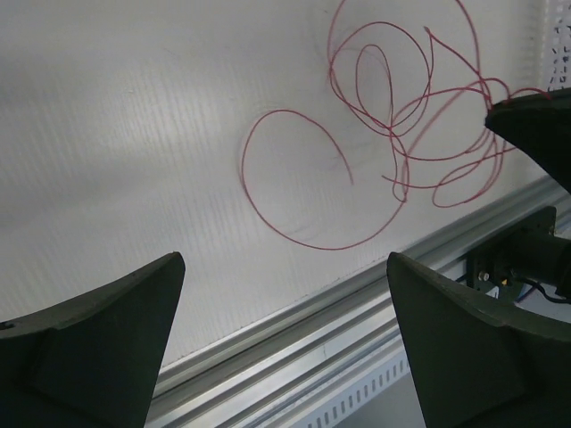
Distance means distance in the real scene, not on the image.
Euclidean distance point (176, 220) to point (222, 190) ... 0.038 m.
point (514, 178) camera range ... 0.443 m.
depth to point (527, 203) ... 0.466 m.
point (479, 109) z distance from camera ... 0.373 m.
greater camera distance (point (517, 153), point (176, 220)) ... Point (517, 153).
dist point (514, 178) to point (479, 109) ... 0.127 m.
point (527, 203) to point (200, 245) dist ... 0.443 m.
